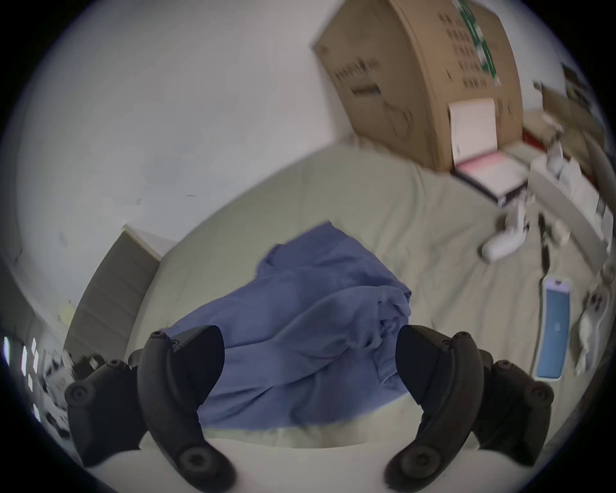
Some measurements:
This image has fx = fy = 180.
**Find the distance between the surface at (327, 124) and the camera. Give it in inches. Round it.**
30 inches

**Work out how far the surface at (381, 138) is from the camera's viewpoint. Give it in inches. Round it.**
22 inches

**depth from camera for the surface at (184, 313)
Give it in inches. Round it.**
17 inches

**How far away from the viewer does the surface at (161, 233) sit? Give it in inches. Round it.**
38 inches

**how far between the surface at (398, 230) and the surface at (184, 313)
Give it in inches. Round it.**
23 inches

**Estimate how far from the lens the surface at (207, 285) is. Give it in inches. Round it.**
19 inches

